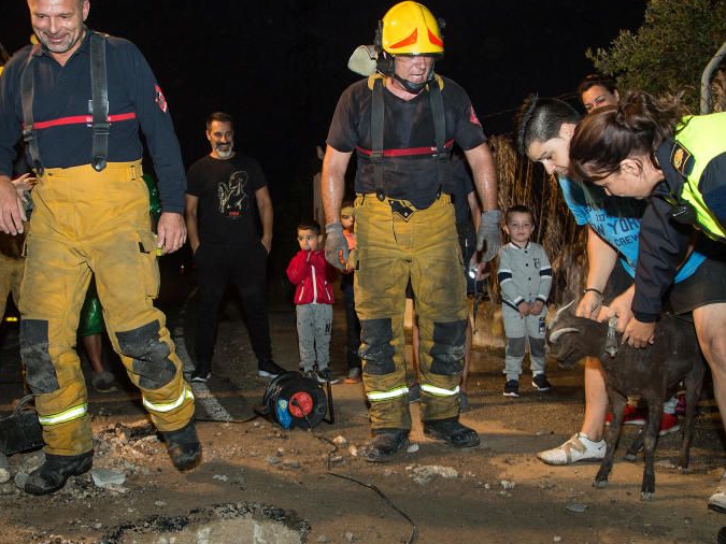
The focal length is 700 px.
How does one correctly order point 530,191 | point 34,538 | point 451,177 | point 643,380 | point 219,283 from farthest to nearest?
1. point 530,191
2. point 219,283
3. point 451,177
4. point 643,380
5. point 34,538

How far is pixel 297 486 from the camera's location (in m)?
3.56

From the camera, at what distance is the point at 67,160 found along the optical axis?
3.27 m

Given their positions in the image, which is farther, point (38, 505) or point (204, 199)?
point (204, 199)

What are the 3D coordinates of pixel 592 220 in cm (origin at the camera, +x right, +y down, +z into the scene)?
(123, -27, 387)

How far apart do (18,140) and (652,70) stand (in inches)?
239

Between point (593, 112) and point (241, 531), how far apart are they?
2214 mm

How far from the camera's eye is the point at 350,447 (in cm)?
429

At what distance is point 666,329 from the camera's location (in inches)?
135

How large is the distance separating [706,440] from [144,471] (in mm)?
3351

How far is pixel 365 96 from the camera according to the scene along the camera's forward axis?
4.19m

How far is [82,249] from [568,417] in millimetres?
3506

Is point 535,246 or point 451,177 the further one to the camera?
point 535,246

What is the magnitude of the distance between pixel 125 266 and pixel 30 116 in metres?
0.85

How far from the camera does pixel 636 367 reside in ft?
11.2

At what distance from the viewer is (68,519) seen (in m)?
3.06

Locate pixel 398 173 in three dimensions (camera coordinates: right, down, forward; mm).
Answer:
(206, -583, 4182)

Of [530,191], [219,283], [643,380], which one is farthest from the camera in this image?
[530,191]

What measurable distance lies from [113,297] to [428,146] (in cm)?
202

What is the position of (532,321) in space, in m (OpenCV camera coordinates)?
(1.44, 0.43, 6.07)

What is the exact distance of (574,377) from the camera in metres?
6.63

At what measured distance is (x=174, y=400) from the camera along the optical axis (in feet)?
11.3
